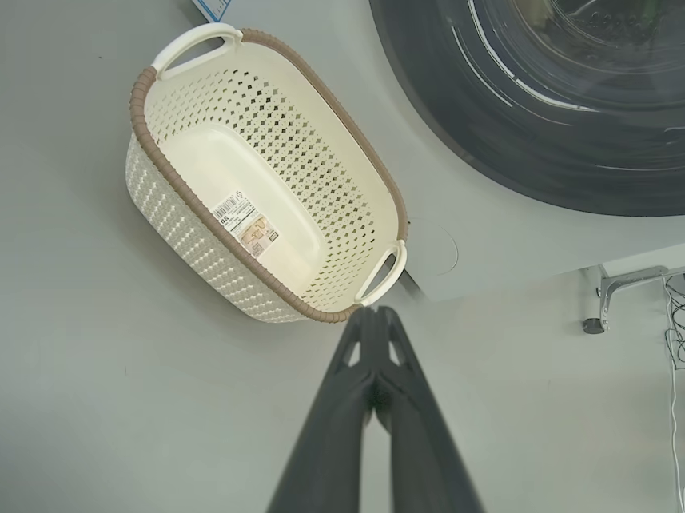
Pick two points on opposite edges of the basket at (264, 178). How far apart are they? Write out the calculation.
True span ≈ 24.3 cm
Opposite edges: (176, 252), (345, 112)
Span in the image = √((345 - 176)² + (252 - 112)²) = 219 px
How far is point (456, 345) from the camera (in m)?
0.722
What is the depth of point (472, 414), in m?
0.707
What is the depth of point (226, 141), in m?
0.502
